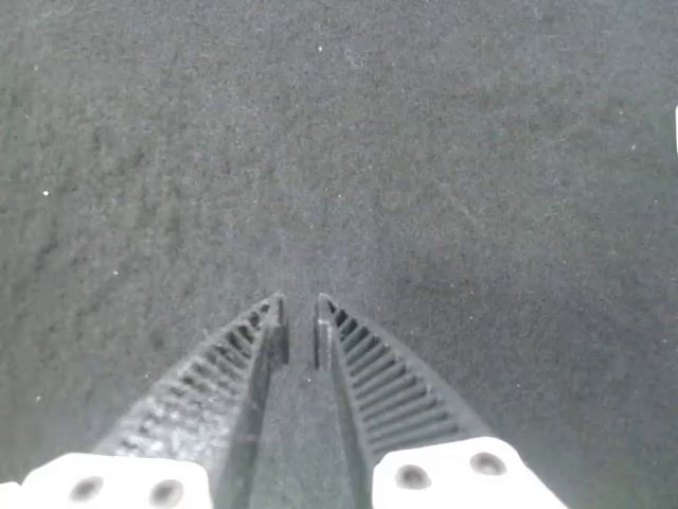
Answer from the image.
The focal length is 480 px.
The estimated depth of point (224, 19) from the camera is 20.2 centimetres.
Between point (529, 298) and point (248, 101), the more distant from the lens is point (248, 101).
Taking depth into account, point (413, 261) and point (529, 298) are 4.0 centimetres apart.
